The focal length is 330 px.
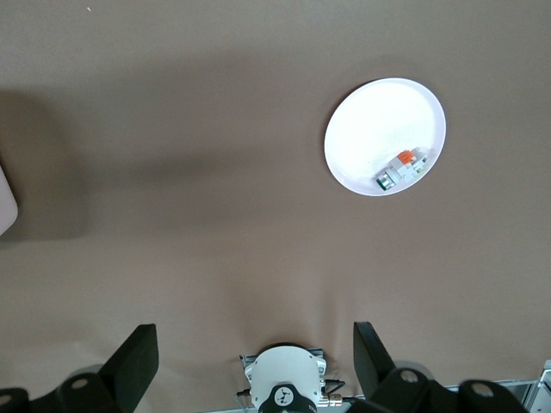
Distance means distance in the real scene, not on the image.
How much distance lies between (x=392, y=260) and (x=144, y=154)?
1.580 ft

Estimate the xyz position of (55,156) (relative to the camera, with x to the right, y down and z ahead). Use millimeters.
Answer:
(-349, -81, 518)

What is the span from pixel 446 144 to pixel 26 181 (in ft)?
2.234

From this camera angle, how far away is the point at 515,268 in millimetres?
658

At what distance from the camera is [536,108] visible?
0.504 meters

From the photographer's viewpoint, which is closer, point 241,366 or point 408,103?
point 408,103

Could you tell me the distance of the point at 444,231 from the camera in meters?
0.609

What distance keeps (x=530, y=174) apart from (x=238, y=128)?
49.4cm

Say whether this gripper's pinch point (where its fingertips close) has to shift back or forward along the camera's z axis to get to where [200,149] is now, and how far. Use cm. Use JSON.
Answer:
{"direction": "forward", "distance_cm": 35.7}

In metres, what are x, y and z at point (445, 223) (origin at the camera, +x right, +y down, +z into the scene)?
(0.305, 0.028, 0.600)

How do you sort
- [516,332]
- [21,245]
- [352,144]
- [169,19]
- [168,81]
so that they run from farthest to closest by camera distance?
[516,332] > [21,245] > [352,144] > [168,81] > [169,19]

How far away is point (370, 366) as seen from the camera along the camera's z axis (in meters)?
0.121

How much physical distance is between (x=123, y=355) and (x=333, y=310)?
62.4 cm

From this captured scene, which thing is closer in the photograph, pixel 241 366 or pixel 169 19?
pixel 169 19

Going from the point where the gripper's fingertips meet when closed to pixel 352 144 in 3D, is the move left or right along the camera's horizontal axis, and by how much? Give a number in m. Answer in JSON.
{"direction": "right", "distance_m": 0.128}

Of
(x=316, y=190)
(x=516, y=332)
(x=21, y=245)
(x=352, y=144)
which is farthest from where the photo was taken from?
(x=516, y=332)

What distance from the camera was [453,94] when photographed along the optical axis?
49.1 cm

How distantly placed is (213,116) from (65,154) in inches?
9.56

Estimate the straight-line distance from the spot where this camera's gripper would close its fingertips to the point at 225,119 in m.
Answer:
0.393

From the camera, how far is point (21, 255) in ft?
1.996

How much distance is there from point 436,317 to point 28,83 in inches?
33.35

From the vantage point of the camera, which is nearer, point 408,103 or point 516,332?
point 408,103

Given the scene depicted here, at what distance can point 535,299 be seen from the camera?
70.2 cm

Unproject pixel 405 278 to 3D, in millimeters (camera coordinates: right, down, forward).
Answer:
(254, 140, 660)

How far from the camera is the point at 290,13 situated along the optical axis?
435mm

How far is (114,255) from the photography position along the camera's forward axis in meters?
0.613

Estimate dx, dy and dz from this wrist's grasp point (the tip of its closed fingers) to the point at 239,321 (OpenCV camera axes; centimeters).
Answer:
(-6.9, 18.1, 54.1)
